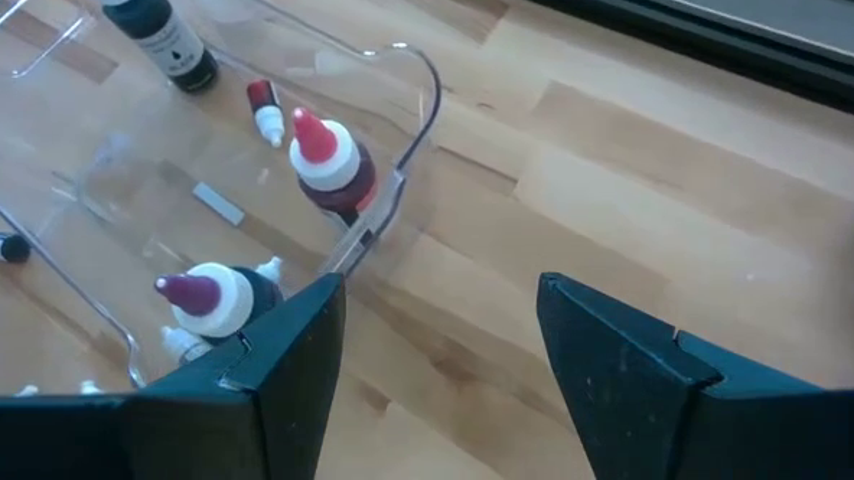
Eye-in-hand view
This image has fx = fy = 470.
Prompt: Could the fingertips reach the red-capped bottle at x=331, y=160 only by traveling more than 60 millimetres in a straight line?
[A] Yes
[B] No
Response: A

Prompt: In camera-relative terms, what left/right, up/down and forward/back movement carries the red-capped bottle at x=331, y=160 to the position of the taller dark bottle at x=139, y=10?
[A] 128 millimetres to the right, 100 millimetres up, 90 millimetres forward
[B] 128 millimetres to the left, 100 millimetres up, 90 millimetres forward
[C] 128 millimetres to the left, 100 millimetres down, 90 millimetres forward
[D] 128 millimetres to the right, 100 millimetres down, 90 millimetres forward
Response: B

